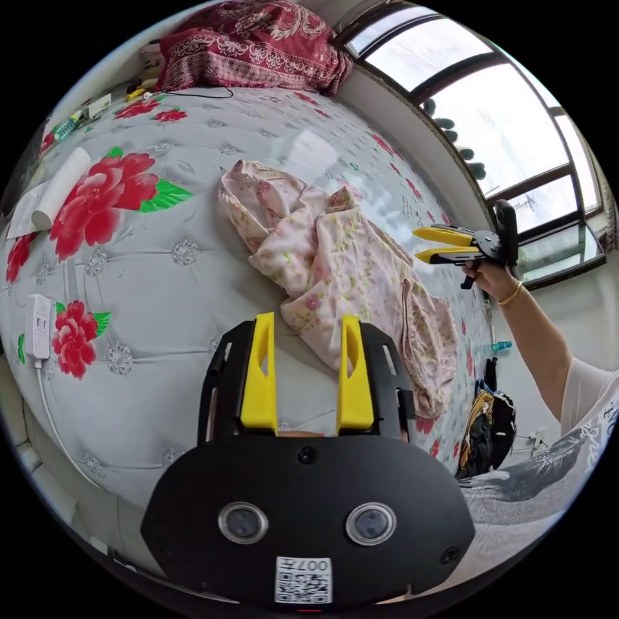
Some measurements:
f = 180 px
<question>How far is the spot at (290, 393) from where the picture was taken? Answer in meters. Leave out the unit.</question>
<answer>0.190</answer>
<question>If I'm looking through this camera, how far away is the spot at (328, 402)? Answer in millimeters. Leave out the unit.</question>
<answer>212</answer>
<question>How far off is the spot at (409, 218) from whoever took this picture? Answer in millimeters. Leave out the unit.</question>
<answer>533</answer>
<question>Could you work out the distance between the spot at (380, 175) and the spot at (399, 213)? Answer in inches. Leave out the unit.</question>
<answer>7.7</answer>
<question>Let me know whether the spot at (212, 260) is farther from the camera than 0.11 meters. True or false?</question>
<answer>true</answer>
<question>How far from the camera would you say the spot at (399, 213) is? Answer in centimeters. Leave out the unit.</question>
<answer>49.0</answer>
